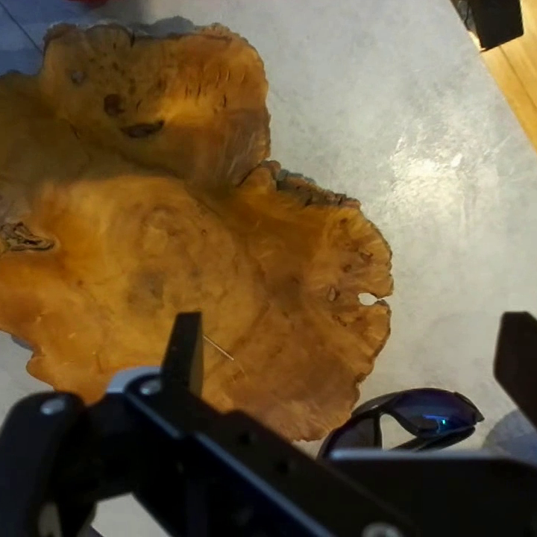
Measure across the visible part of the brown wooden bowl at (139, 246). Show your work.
Actual size ≈ 19.7 cm
Opposite edges: (17, 339), (276, 162)
Size in pixels = sqrt((276 - 17)^2 + (339 - 162)^2) = 314 px
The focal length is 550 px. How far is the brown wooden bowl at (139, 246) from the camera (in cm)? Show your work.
Distance = focal length * actual size / size in pixels = 550 * 19.7 / 314 = 34.5 cm
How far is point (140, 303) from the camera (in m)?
0.38
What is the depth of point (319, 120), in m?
0.36
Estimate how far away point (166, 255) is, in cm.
37.2
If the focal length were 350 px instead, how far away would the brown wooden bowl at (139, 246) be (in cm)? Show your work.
Distance = focal length * actual size / size in pixels = 350 * 19.7 / 314 = 22.0 cm
